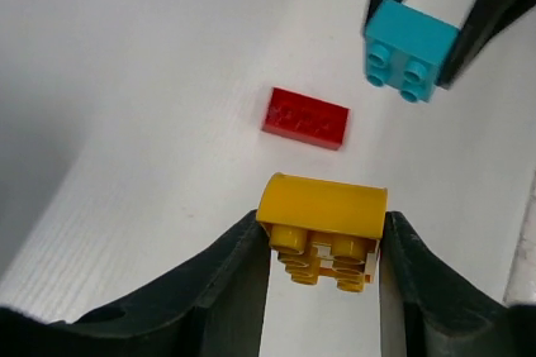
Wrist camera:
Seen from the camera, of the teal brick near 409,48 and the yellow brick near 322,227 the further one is the teal brick.
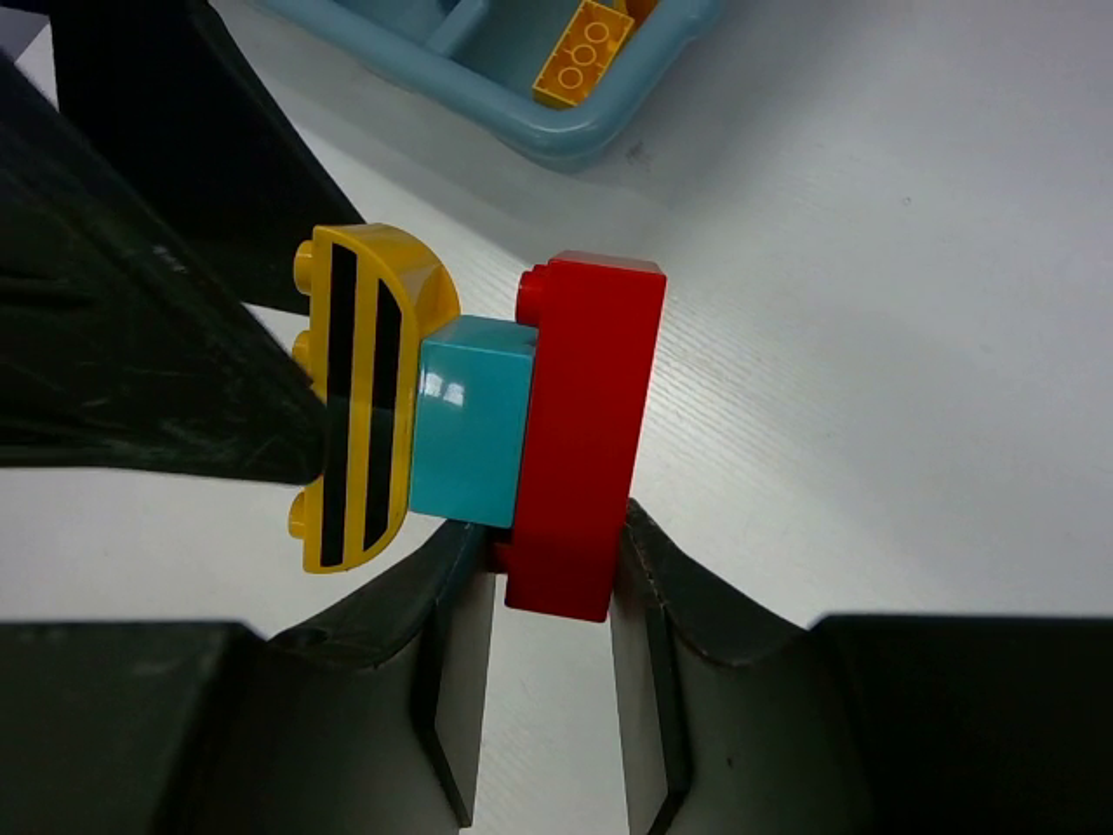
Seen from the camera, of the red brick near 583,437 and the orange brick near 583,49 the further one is the orange brick.
